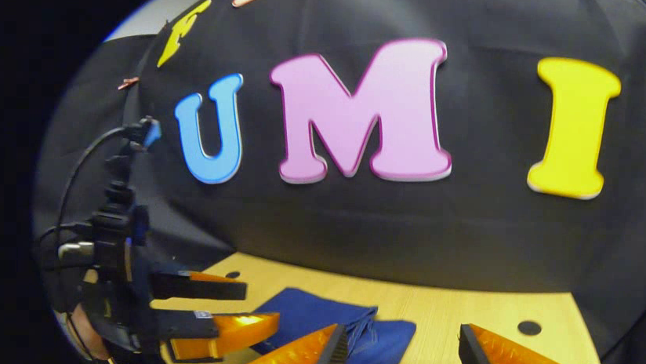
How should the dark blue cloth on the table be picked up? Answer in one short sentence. Pinch a raised fold of the fabric and lift it gently.
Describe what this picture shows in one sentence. A robot arm with orange-tipped grippers is near a light wooden table holding a dark blue cloth, in front of a black backdrop with large colorful letters on it.
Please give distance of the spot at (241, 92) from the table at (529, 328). My estimate is 917 mm.
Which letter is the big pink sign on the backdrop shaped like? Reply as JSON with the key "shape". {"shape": "letter M"}
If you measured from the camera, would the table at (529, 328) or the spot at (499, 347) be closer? Pretty sure it's the spot at (499, 347).
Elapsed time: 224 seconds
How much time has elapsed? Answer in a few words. 224 seconds
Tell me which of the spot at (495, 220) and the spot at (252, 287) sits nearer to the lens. The spot at (495, 220).
